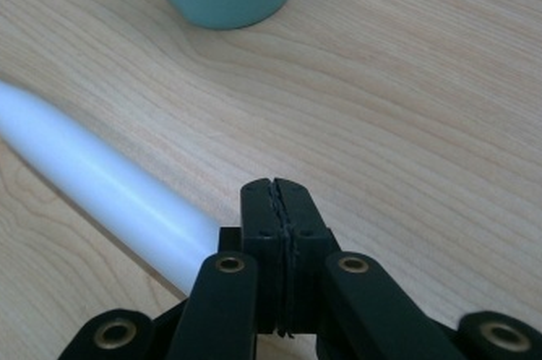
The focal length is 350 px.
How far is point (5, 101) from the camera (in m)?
0.158
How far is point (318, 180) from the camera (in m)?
0.141
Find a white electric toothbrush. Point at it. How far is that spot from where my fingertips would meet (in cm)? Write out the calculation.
Where the fingertips would meet: at (269, 205), depth ≈ 11.2 cm
White electric toothbrush: at (85, 177), depth ≈ 13.5 cm
Forward = object depth - fingertip depth = 13.5 - 11.2 = 2.3 cm
Right of the fingertips ≈ -6.9 cm
Down from the fingertips ≈ -0.9 cm
Total distance = √(forward² + right² + down²) = √(2.3² + (-6.9)² + (-0.9)²) = 7.3 cm
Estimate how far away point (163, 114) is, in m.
0.160
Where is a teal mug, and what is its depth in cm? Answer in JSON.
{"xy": [226, 7], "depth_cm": 16.7}
